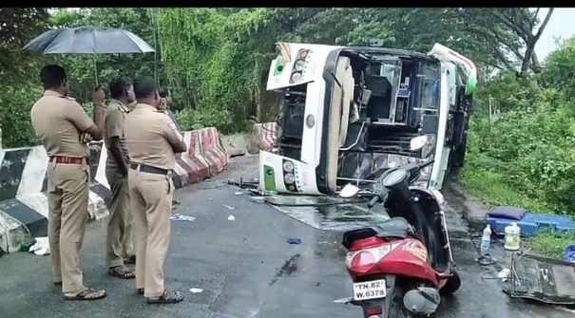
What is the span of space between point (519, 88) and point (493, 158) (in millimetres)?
6311

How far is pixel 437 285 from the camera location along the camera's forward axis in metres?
4.65

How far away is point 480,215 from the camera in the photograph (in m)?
9.23

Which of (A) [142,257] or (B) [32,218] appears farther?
(B) [32,218]

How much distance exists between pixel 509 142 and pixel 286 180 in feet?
21.1

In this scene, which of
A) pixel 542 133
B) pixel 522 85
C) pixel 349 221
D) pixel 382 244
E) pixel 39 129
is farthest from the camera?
pixel 522 85

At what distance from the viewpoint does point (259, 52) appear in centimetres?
2369

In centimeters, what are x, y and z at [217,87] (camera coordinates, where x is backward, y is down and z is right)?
(-2433, -281, -277)

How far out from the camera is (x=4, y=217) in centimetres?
646

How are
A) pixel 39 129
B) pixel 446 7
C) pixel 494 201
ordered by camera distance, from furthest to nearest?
pixel 494 201, pixel 39 129, pixel 446 7

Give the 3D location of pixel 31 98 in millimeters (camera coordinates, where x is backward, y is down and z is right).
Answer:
(-11031, -1087, -4571)

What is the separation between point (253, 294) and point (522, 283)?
7.85 ft

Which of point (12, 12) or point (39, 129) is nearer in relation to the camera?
point (39, 129)

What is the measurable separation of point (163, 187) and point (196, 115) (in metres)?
17.9

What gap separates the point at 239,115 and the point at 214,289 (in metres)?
19.1

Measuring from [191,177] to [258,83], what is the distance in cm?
1248

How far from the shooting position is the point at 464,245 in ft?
23.8

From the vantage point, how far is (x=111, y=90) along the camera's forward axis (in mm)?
5844

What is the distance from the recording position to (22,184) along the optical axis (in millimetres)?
7117

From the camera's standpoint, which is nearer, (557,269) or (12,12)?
(557,269)

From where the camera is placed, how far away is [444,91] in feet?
30.5

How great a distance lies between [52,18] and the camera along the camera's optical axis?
1190 centimetres

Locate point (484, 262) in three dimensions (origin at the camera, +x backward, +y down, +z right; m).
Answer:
(-6.49, 1.09, 2.07)
